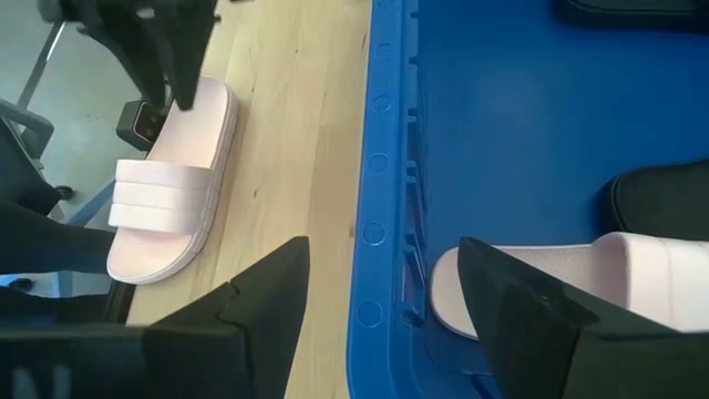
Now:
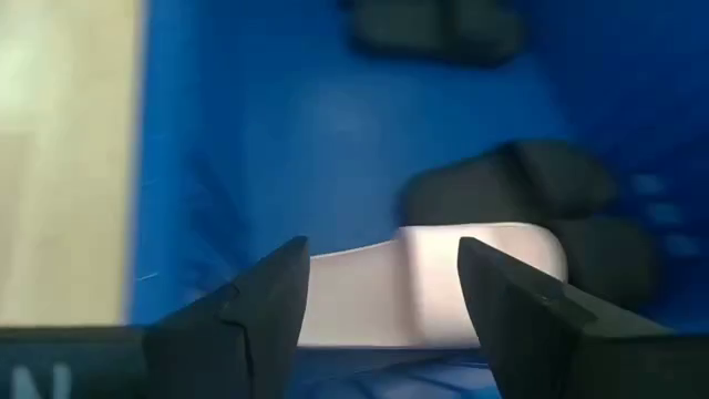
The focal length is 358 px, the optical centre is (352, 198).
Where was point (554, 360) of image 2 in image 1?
on the gripper
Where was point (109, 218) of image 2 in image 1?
[300, 184]
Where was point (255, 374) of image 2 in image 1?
on the gripper
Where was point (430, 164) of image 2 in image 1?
[647, 162]
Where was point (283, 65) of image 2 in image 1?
[472, 43]
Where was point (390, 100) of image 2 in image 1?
[599, 81]
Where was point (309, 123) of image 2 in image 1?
[497, 106]
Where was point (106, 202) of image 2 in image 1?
[300, 169]
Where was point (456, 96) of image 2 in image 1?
[700, 76]
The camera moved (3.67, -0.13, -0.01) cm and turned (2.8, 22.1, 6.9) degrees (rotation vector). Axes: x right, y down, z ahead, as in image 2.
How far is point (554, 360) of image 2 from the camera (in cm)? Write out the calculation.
Same point in image 1: it moves with the camera, so can't triangulate
Depth by eye ≈ 6.1 cm
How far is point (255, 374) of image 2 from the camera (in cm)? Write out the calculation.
Same point in image 1: it moves with the camera, so can't triangulate
Depth by eye ≈ 6.5 cm
